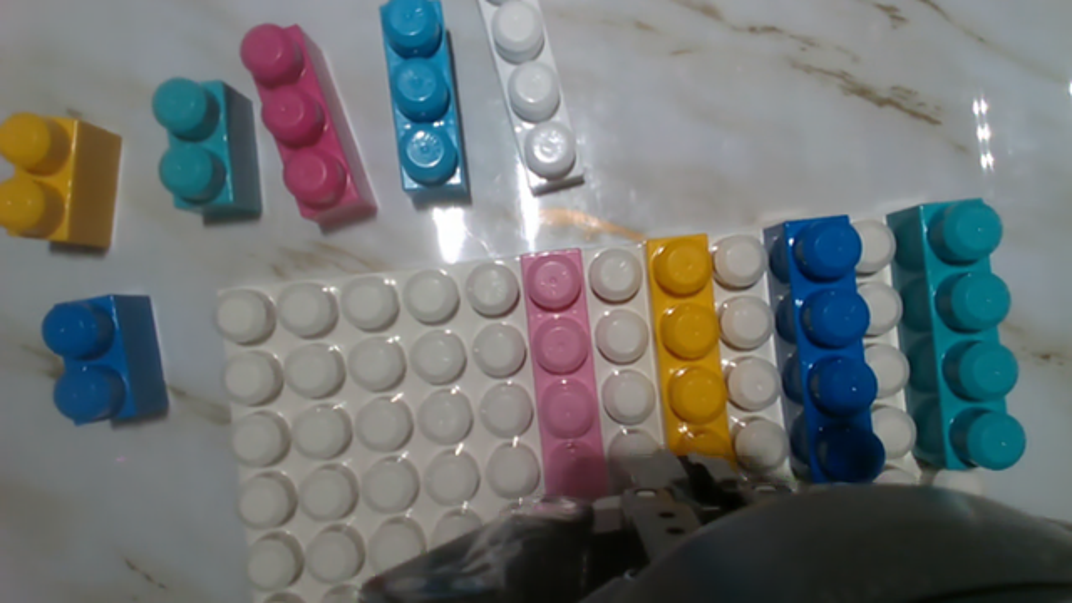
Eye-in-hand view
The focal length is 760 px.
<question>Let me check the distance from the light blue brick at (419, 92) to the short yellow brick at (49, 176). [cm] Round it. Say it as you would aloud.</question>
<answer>twenty centimetres</answer>
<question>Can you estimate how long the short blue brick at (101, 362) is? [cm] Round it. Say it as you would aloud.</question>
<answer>six centimetres</answer>
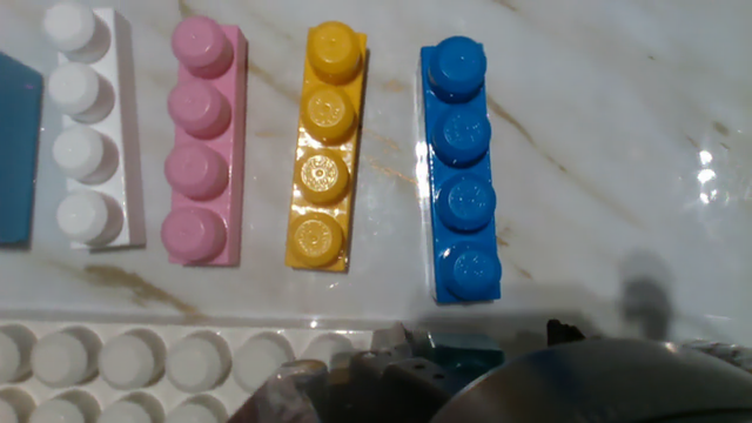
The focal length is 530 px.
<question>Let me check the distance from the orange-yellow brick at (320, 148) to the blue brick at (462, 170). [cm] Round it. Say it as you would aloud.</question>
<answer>seven centimetres</answer>
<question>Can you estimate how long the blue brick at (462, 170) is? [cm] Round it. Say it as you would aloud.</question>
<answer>twelve centimetres</answer>
